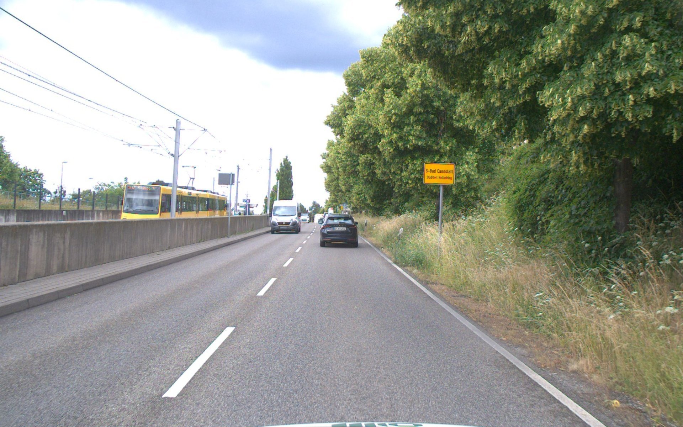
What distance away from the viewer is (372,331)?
7.57m

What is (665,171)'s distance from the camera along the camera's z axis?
11182 millimetres

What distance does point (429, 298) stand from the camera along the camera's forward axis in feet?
35.3

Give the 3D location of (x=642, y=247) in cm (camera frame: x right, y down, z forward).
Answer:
(468, 56, 909)

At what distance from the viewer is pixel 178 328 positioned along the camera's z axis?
760 cm

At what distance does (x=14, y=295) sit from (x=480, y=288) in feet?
27.0

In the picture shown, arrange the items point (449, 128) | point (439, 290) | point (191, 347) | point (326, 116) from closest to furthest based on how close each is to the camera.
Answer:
point (191, 347)
point (439, 290)
point (449, 128)
point (326, 116)

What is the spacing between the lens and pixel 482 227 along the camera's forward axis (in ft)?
61.0

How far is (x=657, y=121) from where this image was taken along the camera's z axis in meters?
6.99

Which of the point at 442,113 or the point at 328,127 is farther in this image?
the point at 328,127

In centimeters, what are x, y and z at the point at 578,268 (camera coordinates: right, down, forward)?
(368, 88, 914)

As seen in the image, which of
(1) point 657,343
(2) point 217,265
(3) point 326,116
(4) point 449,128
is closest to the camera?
(1) point 657,343

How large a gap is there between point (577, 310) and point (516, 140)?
2743mm

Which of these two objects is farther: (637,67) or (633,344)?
(637,67)

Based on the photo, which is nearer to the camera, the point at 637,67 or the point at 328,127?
the point at 637,67

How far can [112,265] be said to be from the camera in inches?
567

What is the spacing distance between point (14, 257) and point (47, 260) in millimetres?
1225

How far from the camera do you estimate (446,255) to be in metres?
15.8

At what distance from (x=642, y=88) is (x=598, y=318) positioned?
261 cm

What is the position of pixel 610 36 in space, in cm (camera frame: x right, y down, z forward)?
(300, -188, 654)

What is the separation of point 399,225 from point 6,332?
21.6 metres

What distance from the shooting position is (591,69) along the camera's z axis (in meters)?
6.90

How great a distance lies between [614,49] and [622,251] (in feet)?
12.2
